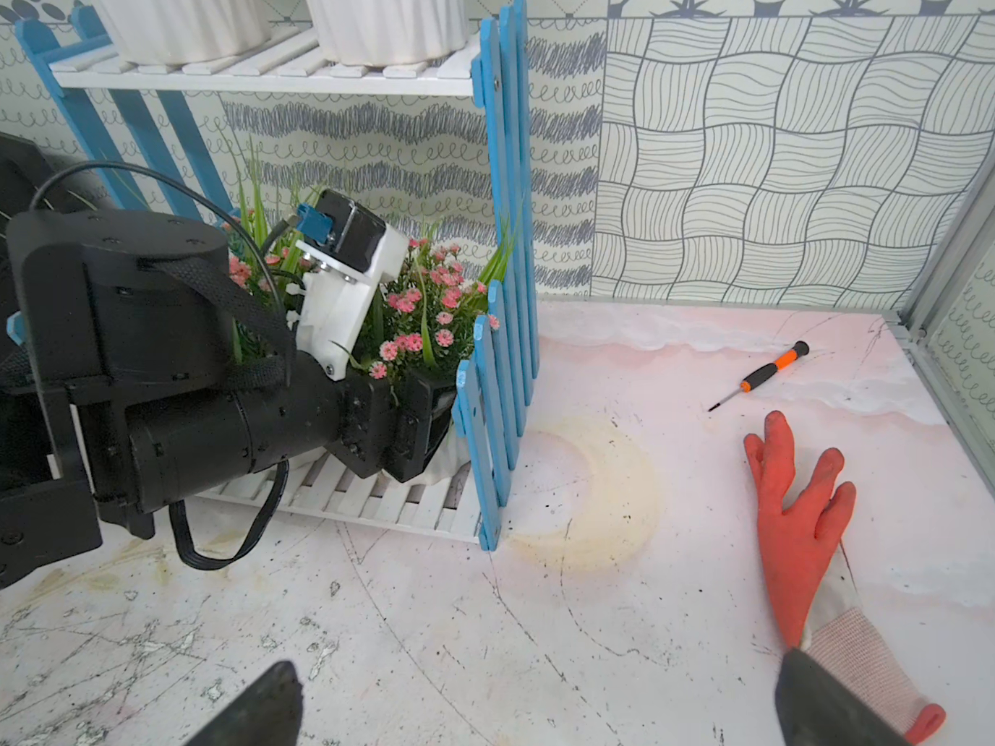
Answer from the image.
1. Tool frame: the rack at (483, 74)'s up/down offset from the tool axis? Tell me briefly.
12.1 centimetres up in the wrist view.
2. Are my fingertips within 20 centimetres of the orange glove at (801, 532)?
No
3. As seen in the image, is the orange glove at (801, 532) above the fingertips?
Yes.
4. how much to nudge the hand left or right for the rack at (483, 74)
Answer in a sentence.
It comes to 2.9 centimetres to the left.
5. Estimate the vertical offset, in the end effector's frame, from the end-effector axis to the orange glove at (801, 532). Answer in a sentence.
It's 14.5 centimetres down.
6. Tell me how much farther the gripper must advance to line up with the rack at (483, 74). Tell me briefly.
Around 24.5 centimetres to go.
